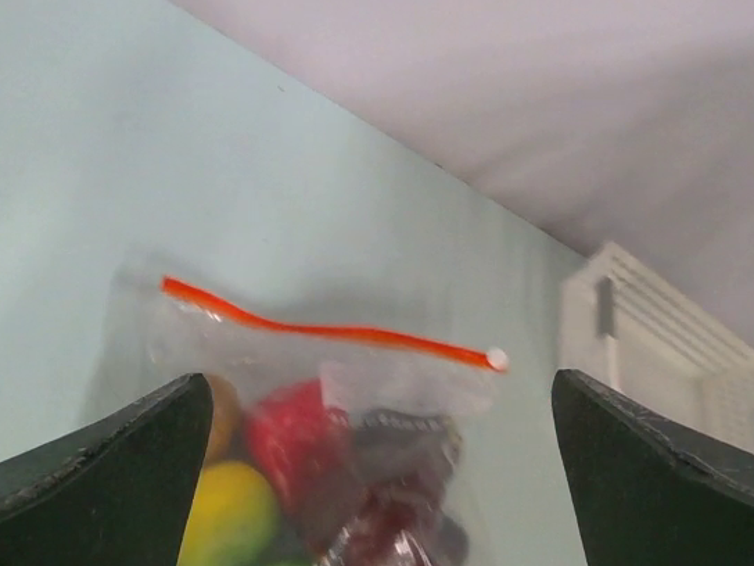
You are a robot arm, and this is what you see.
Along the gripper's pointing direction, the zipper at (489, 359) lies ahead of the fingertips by 18.9 centimetres.
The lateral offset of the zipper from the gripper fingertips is 8.3 centimetres right.
